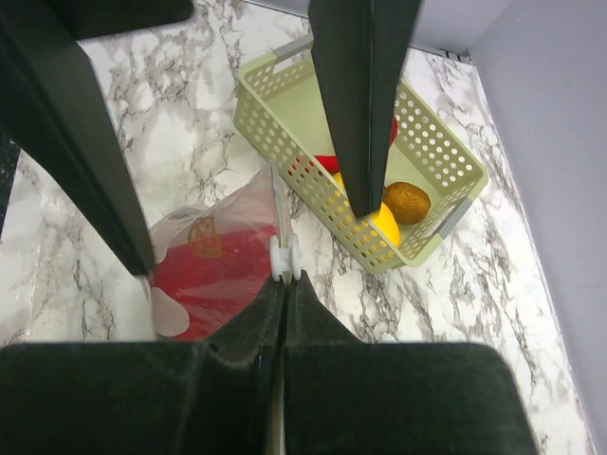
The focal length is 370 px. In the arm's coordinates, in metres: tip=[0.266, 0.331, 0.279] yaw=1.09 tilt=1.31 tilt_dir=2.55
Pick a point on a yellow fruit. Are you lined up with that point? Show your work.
Yellow fruit: at (389, 231)
Where the gripper would land if lowered straight down: (201, 348)
Gap right in the image ≈ 0.193 m
Gap up in the image ≈ 0.131 m
Image right, in the arm's axes = (cos(yaw), sin(yaw)) = (cos(1.09), sin(1.09)) = (0.462, 0.887)
Image up, in the arm's axes = (-sin(yaw), cos(yaw)) = (-0.887, 0.462)
Move = gap right * image right + gap up * image up = 0.193 * (0.462, 0.887) + 0.131 * (-0.887, 0.462) = (-0.027, 0.232) m
Goal = tip + move = (0.266, 0.331) + (-0.027, 0.232) = (0.239, 0.563) m
Distance to move = sqrt((-0.027)^2 + 0.232^2) = 0.234 m
Lined up (within 0.02 m)? 0.234 >= 0.02, so no
